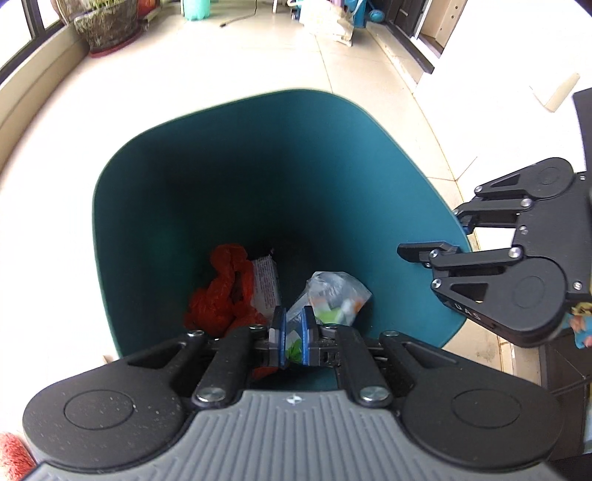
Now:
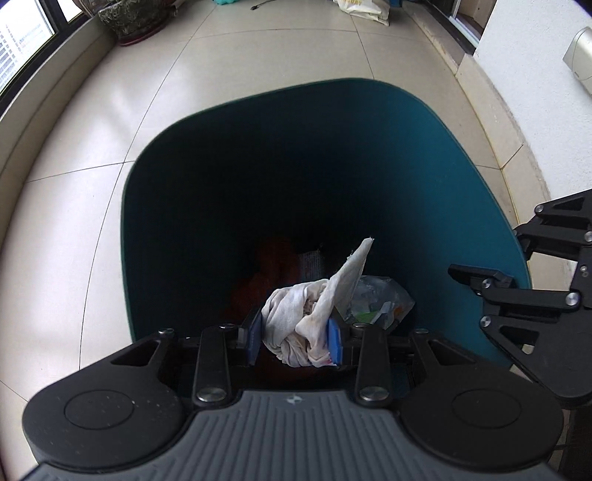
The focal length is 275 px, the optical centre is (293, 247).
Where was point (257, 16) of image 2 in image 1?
[225, 33]
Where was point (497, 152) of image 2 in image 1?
[452, 166]
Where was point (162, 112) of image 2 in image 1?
[128, 125]
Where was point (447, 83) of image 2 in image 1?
[404, 101]
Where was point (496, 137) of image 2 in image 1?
[451, 151]
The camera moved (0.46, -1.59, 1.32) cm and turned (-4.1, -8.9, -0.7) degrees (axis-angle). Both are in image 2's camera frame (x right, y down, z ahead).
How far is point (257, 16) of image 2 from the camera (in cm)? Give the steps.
Same point in image 1: (225, 33)
Lens distortion: too large to triangulate
Depth by eye ≈ 78.7 cm
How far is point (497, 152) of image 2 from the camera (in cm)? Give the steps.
Same point in image 1: (452, 166)
Lens distortion: too large to triangulate
Depth by eye ≈ 49.6 cm
